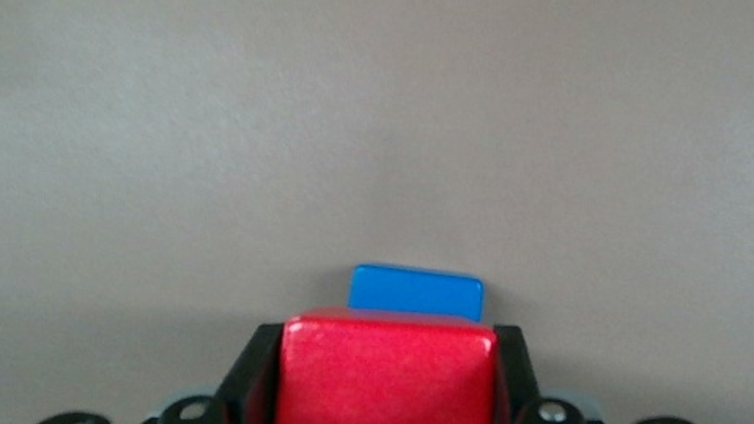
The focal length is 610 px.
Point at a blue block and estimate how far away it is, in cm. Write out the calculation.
Location: (383, 287)
Opposite edges: (351, 284), (481, 298)
Span in pixels = √((481 - 351)² + (298 - 284)²) = 131 px
Actual span ≈ 4.7 cm
Distance from the camera = focal length × actual span / span in pixels = 610 × 4.7 / 131 = 21.9 cm
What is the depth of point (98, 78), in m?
0.289
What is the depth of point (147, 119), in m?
0.286
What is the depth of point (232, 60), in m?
0.290
